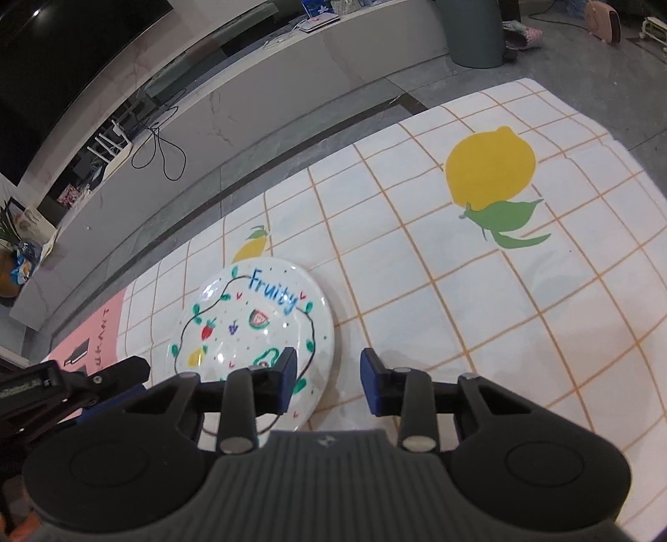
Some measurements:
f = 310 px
- Need depth of point [186, 41] from the camera. Use centimetres. Digits only.
= 88.5
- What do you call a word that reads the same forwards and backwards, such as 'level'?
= It is called a palindrome.
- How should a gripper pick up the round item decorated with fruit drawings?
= It should grip the rim gently and keep it level so that it doesn't slip or get damaged.
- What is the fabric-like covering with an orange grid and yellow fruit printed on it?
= It is a tablecloth.
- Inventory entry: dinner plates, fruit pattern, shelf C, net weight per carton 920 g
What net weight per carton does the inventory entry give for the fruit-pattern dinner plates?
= The entry gives a net weight of 920 g per carton.
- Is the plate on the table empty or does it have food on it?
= The plate is empty, with only printed drawings on it.
